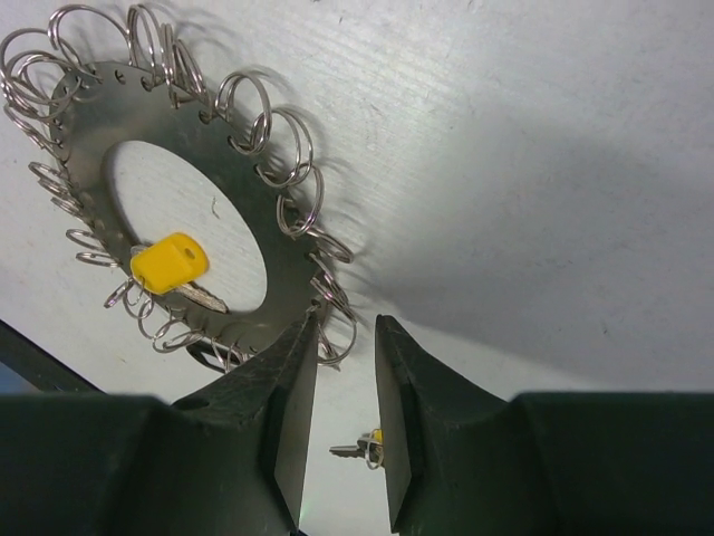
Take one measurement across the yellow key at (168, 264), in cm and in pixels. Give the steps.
Actual size ≈ 2.2 cm
Edges: (156, 242), (181, 285)
Apparent size = √((181 − 156)² + (285 − 242)²) = 50 px
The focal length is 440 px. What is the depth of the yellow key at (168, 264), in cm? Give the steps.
Depth = focal length × actual size / apparent size = 440 × 2.2 / 50 = 19.4 cm
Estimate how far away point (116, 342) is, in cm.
31.6
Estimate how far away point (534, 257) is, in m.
0.117
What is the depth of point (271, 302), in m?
0.183
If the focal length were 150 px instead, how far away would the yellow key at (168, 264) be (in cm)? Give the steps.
Depth = focal length × actual size / apparent size = 150 × 2.2 / 50 = 6.6 cm
